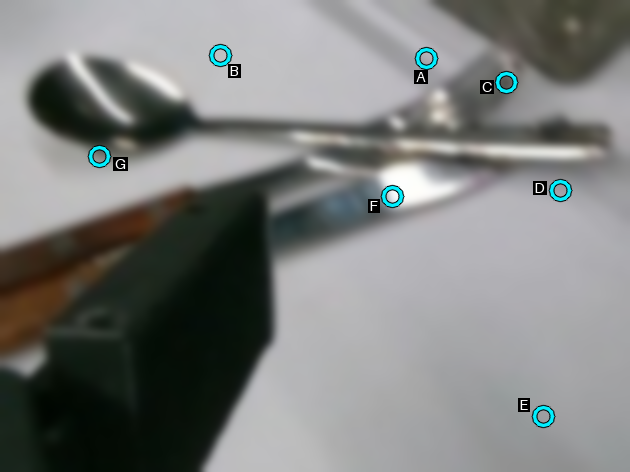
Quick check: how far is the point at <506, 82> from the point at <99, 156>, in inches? 5.2 in
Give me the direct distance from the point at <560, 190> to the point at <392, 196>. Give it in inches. 1.9 in
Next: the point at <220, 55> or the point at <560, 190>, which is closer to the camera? The point at <560, 190>
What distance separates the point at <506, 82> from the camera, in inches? 8.7 in
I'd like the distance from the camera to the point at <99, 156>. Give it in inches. 9.9 in
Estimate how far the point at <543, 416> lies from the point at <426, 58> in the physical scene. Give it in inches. 4.9 in
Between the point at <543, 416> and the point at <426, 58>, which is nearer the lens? The point at <543, 416>
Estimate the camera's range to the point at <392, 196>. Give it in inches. 8.3 in
